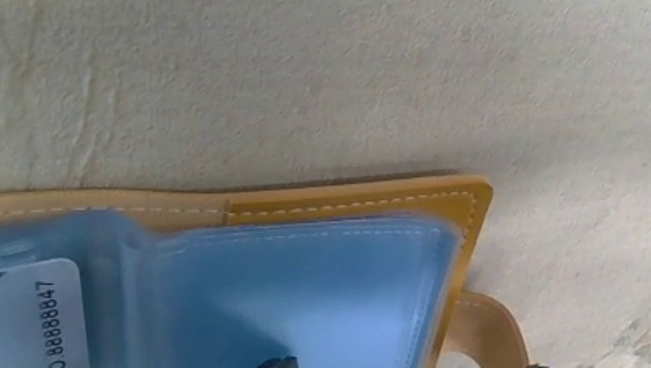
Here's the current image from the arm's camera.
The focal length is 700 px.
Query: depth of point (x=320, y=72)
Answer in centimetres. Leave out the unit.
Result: 13
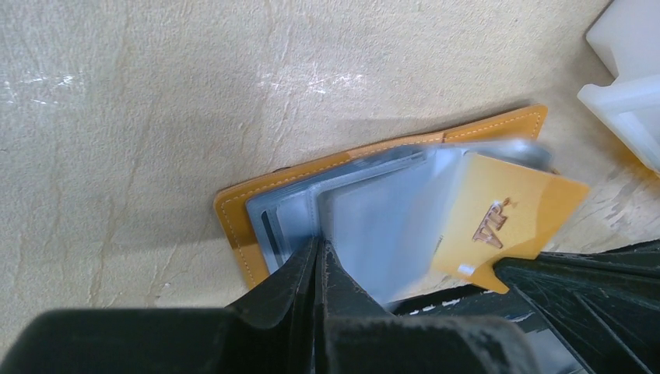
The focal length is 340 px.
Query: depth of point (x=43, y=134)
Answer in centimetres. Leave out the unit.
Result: 10
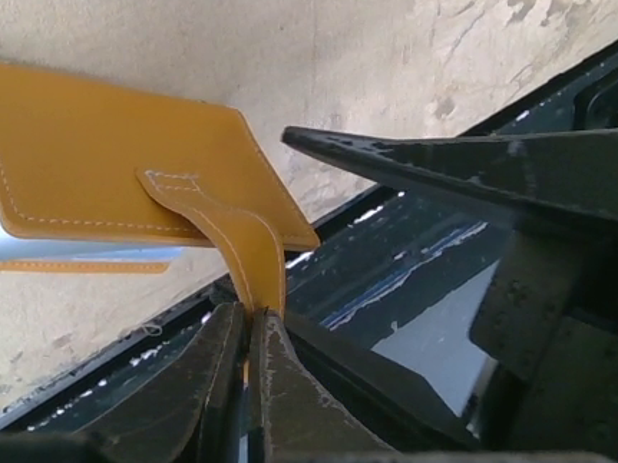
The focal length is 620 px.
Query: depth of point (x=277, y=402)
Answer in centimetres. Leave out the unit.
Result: 9
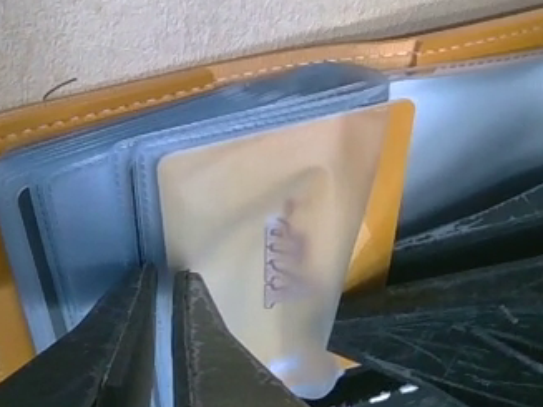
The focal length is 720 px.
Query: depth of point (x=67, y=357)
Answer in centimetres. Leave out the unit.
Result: 9
